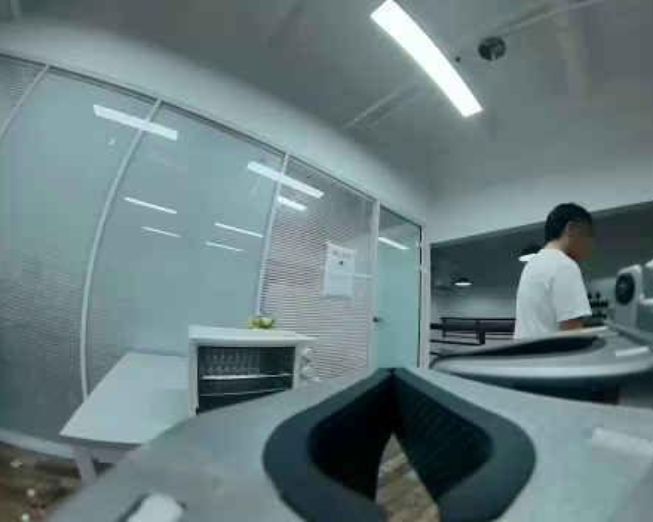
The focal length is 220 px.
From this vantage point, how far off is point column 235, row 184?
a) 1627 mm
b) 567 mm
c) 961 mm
a
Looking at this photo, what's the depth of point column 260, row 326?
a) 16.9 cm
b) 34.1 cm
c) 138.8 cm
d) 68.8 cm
c
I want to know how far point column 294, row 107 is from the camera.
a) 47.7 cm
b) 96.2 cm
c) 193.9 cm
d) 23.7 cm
c
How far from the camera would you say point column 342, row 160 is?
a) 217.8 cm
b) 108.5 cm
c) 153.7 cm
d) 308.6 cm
a
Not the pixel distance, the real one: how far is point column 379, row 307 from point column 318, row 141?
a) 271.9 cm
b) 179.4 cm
b
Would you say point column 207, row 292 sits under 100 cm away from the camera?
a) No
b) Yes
a
